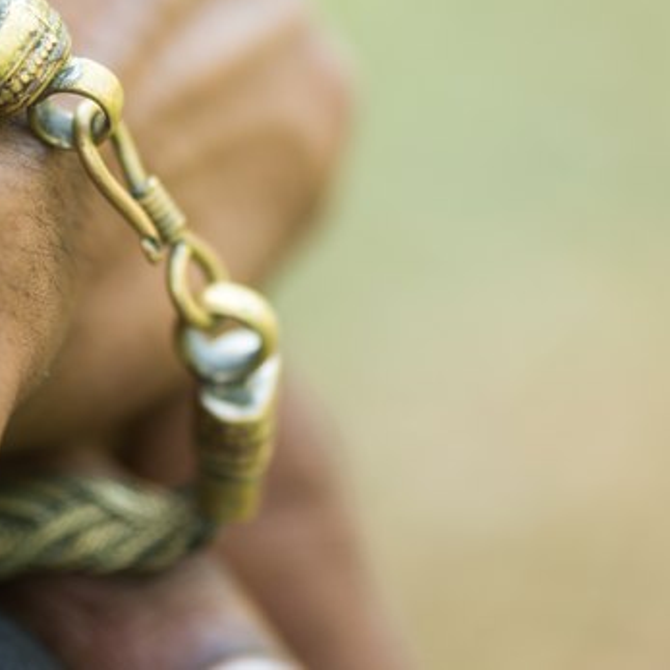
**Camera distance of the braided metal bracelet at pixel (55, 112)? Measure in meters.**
approx. 0.176 metres

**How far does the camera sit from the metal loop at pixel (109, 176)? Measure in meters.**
approx. 0.178 metres

